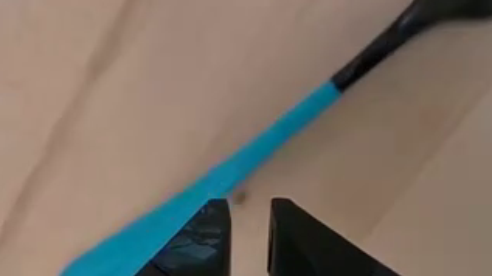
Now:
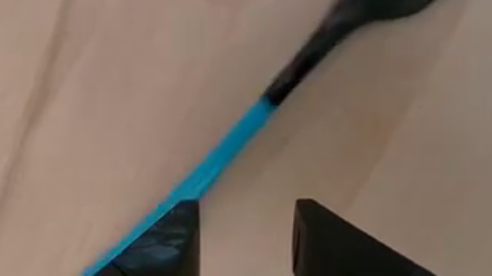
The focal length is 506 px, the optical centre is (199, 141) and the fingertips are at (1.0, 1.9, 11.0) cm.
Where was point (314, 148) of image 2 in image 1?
[367, 140]
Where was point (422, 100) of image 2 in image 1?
[488, 102]
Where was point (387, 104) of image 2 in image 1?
[450, 104]
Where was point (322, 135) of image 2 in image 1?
[378, 129]
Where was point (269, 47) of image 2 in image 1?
[339, 37]
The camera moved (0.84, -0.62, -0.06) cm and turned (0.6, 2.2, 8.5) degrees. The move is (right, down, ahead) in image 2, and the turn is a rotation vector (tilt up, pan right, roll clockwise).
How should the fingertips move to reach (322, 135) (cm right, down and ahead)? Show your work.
In image 1: (378, 129)
Lens distortion: small
Corrected for the turn = (378, 129) rotated by (-0.6, -2.2, -8.5) degrees = (353, 110)
Shift in x = 353 - 322 = 31 px
Pixels from centre = 353 - 199 = 154 px
Depth = (focal length × move right - pixels from centre × move ahead) / shift = (506 × 0.84 - 154 × (-0.06)) / 31 = (425.04 - (-9.24)) / 31 = 434.28 / 31 = 14.0 cm
Right of the camera = (x - centre x) × depth / focal length = (322 - 199) × 14.0 / 506 = 3.4 cm
Down from the camera = (y - centre y) × depth / focal length = (135 - 141) × 14.0 / 506 = -0.2 cm
From the fingertips = (right, down, depth) - fingertips = (3.4, -0.2, 14.0) - (1.0, 1.9, 11.0) = (2.4, -2.1, 3.0) cm
Between the fingers? no
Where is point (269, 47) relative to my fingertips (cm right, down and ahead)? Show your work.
In image 1: (339, 37)
Lens distortion: small
Corrected for the turn = (339, 37) rotated by (-0.6, -2.2, -8.5) degrees = (302, 26)
Shift in x = 302 - 269 = 33 px
Pixels from centre = 302 - 199 = 103 px
Depth = (focal length × move right - pixels from centre × move ahead) / shift = (506 × 0.84 - 103 × (-0.06)) / 33 = (425.04 - (-6.18)) / 33 = 431.22 / 33 = 13.1 cm
Right of the camera = (x - centre x) × depth / focal length = (269 - 199) × 13.1 / 506 = 1.8 cm
Down from the camera = (y - centre y) × depth / focal length = (47 - 141) × 13.1 / 506 = -2.4 cm
From the fingertips = (right, down, depth) - fingertips = (1.8, -2.4, 13.1) - (1.0, 1.9, 11.0) = (0.8, -4.3, 2.1) cm
Between the fingers? no
